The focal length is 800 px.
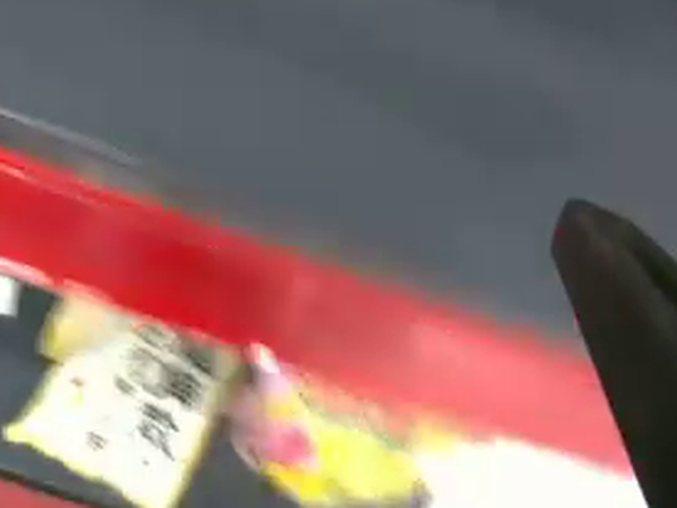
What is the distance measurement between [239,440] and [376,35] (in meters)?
0.417

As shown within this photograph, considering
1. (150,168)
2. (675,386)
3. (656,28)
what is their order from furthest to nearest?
(656,28), (150,168), (675,386)

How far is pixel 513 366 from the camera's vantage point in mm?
259

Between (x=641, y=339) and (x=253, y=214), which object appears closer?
(x=641, y=339)

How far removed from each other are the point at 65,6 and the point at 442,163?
135 mm

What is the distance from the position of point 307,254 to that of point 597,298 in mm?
123

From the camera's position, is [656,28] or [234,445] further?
[234,445]

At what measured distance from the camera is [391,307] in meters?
0.246

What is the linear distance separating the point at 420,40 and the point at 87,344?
1.323 feet

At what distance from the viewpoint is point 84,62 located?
24.1 cm

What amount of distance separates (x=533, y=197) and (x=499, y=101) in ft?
0.137

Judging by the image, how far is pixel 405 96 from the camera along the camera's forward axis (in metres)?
0.288

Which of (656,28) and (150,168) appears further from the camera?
(656,28)

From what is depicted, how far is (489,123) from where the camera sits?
297 mm

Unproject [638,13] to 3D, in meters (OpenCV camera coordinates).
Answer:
(0.123, -0.101, 0.369)

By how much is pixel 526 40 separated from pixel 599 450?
0.155m

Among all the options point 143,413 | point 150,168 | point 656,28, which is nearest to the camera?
point 150,168

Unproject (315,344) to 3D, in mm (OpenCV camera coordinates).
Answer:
(-8, 29, 255)

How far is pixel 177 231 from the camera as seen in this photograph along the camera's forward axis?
23.0 cm

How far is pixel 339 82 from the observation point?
279 mm

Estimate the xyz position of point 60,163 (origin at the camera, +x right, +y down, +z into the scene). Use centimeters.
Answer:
(-8.0, -2.6, 22.1)

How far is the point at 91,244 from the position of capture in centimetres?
23.2

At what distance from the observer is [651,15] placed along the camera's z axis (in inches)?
14.63
